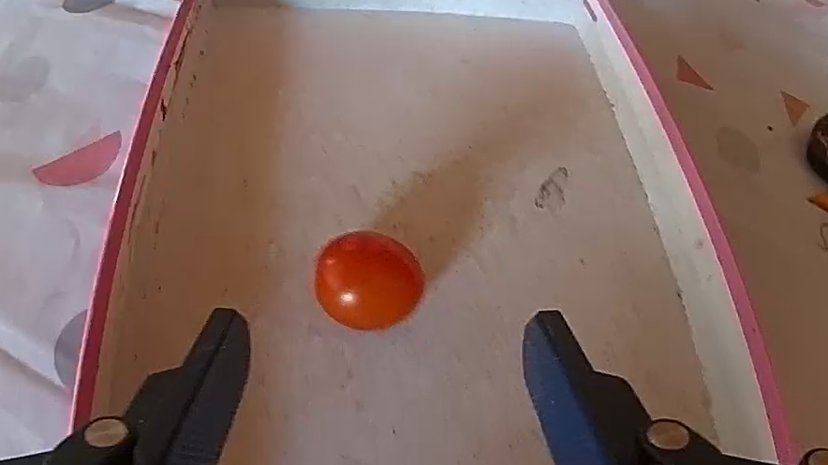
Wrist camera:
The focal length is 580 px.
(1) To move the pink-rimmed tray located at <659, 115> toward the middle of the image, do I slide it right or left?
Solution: left
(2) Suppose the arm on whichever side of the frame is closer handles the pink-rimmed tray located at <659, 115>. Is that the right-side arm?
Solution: yes
